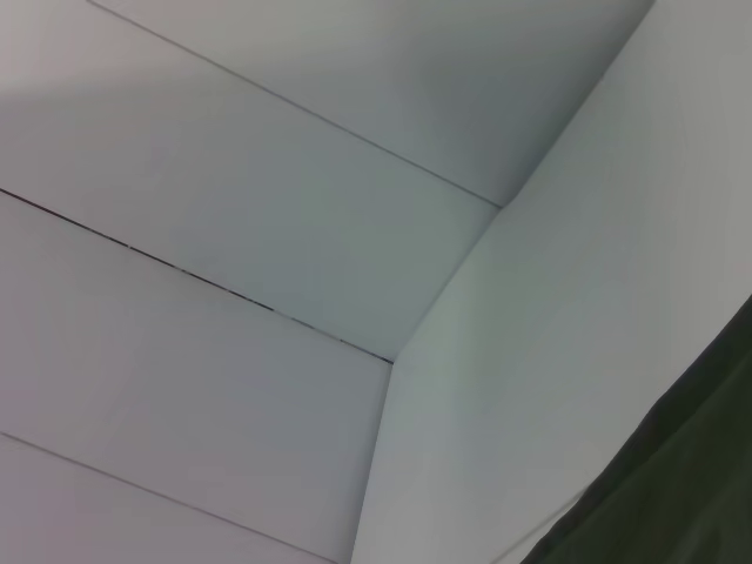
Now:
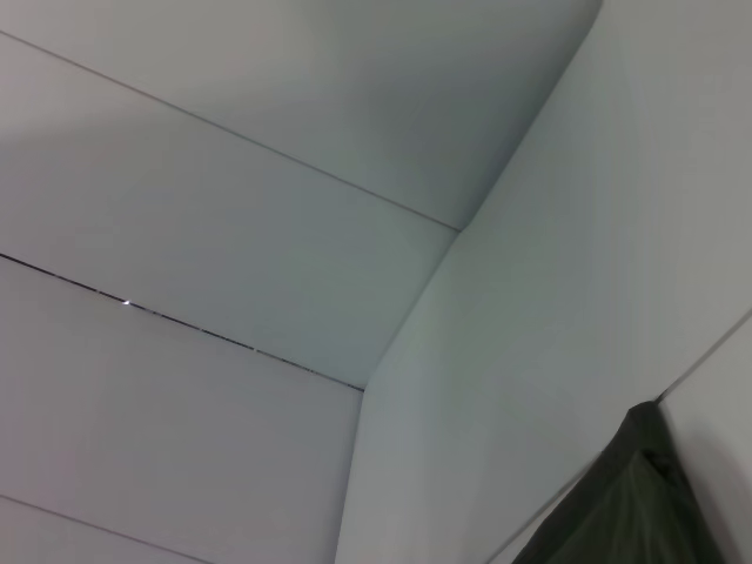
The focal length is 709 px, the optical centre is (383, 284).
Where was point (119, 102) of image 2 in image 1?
[166, 61]
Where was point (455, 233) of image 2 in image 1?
[496, 209]
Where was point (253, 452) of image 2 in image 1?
[282, 418]
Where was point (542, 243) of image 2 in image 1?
[590, 224]
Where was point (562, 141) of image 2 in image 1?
[616, 120]
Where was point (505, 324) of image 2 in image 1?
[547, 305]
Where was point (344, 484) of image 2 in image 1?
[370, 454]
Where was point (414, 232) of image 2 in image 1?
[454, 206]
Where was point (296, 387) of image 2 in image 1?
[327, 355]
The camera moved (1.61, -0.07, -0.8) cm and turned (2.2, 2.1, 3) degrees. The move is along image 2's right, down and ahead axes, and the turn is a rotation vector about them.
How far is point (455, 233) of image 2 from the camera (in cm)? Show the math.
Match in image 1: (496, 209)
Lens distortion: small
Without the rotation = (496, 209) rotated by (-2.2, -2.1, -3) degrees = (466, 232)
Disparity in x = 466 - 455 = 11 px
Pixels from centre = 466 - 383 = 83 px
Depth = (focal length * move right - pixels from centre * move ahead) / disparity = (709 * 1.61 - 83 * (-0.8)) / 11 = (1141.49 - (-66.4)) / 11 = 1207.89 / 11 = 109.8 cm
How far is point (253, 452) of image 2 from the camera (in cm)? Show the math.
Match in image 1: (282, 418)
Lens distortion: small
Without the rotation = (282, 418) rotated by (-2.2, -2.1, -3) degrees = (262, 453)
Disparity in x = 262 - 253 = 9 px, too small to triangulate
Depth ≈ 114.6 cm
